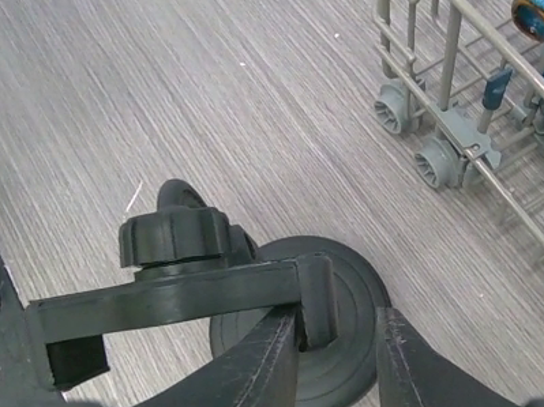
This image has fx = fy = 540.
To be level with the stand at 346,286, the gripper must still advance 4.1 inches.
